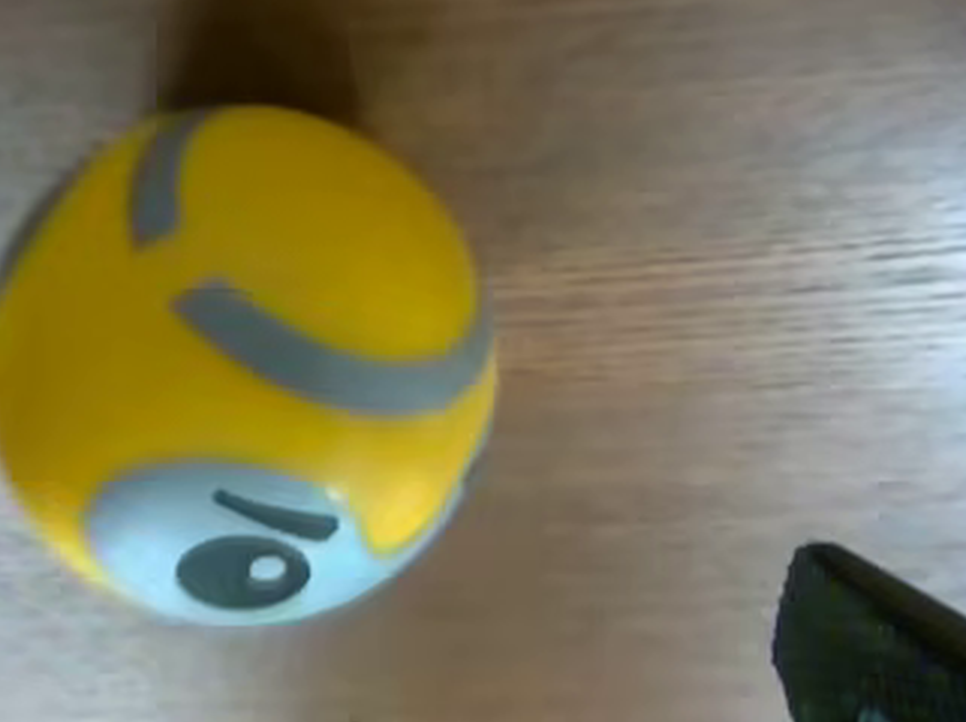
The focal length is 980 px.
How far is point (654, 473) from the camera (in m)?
0.161
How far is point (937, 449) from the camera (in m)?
0.154
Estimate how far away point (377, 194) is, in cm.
10.1
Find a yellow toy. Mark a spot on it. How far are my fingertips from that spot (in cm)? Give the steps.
Where the fingertips would meet: pixel (343, 601), depth ≈ 9.5 cm
Yellow toy: pixel (239, 344), depth ≈ 8.9 cm
Ahead = object depth − fingertip depth = 8.9 − 9.5 = -0.6 cm
Right of the fingertips ≈ -0.9 cm
Down from the fingertips ≈ -2.6 cm
Straight-line distance = √(ahead² + right² + down²) = √((-0.6)² + (-0.9)² + (-2.6)²) = 2.8 cm
